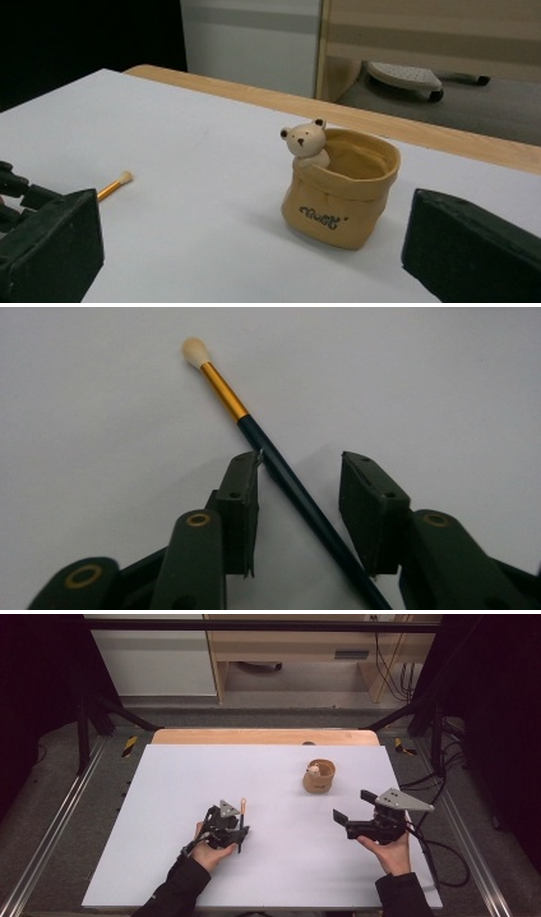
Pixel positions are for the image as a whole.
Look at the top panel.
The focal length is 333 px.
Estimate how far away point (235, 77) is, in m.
1.785
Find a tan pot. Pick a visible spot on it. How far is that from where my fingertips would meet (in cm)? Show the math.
Where the fingertips would meet: pixel (248, 200), depth ≈ 11.2 cm
Tan pot: pixel (343, 191), depth ≈ 23.6 cm
Forward = object depth - fingertip depth = 23.6 - 11.2 = 12.4 cm
Right of the fingertips ≈ 7.8 cm
Down from the fingertips ≈ 0.1 cm
Distance = √(forward² + right² + down²) = √(12.4² + 7.8² + 0.1²) = 14.6 cm
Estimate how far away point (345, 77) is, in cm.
179.2
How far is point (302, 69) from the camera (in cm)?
155.2
